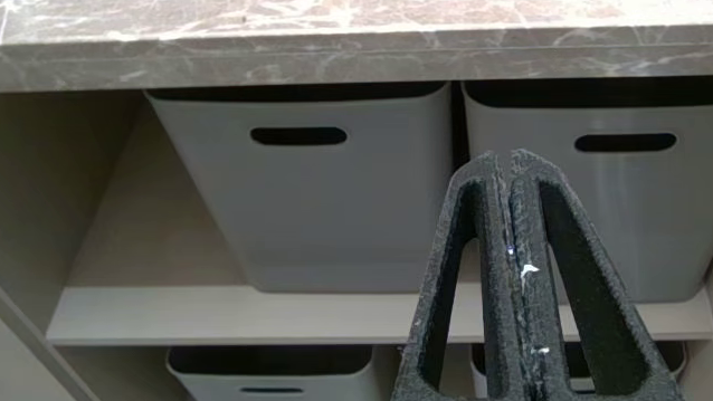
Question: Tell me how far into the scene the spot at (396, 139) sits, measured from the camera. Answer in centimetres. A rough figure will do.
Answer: 60 centimeters.

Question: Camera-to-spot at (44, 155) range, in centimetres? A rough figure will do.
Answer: 84 centimeters.

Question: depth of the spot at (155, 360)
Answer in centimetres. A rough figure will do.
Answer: 109 centimeters.

